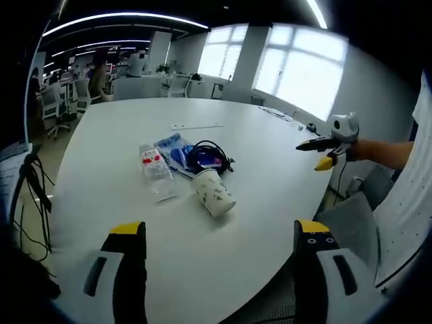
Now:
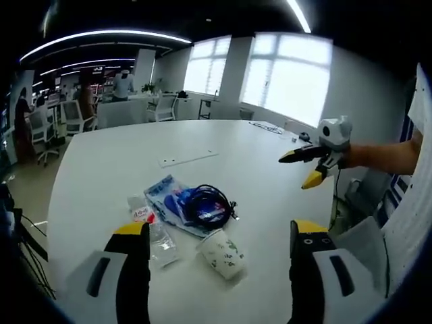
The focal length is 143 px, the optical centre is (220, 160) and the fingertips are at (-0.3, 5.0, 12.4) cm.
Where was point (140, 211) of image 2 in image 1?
[149, 152]
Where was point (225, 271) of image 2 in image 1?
[213, 206]
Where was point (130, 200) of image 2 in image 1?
[141, 146]
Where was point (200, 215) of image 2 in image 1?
[200, 164]
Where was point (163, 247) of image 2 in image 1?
[164, 181]
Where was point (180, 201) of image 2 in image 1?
[184, 150]
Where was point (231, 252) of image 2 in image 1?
[221, 188]
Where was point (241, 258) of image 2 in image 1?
[229, 195]
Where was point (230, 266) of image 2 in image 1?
[218, 201]
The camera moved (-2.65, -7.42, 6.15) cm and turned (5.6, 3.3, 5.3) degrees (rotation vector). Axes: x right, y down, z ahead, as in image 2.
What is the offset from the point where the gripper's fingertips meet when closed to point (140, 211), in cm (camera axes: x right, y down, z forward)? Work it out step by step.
Same point in image 1: (149, 152)
Lens distortion: too large to triangulate
Depth ~ 23.7 cm
Right of the camera ~ -15.6 cm
Down from the camera ~ 10.0 cm
From the fingertips = (right, down, depth) - fingertips = (-15.6, 10.0, 23.7) - (-0.3, 5.0, 12.4) = (-15.3, 5.0, 11.3) cm
Would closing now pinch that exact spot? no
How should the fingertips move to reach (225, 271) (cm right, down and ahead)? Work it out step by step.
Same point in image 1: (213, 206)
Lens distortion: too large to triangulate
Depth ~ 18.4 cm
Right of the camera ~ 1.0 cm
Down from the camera ~ 18.4 cm
From the fingertips = (right, down, depth) - fingertips = (1.0, 18.4, 18.4) - (-0.3, 5.0, 12.4) = (1.3, 13.4, 6.0) cm
Would closing now pinch that exact spot? no
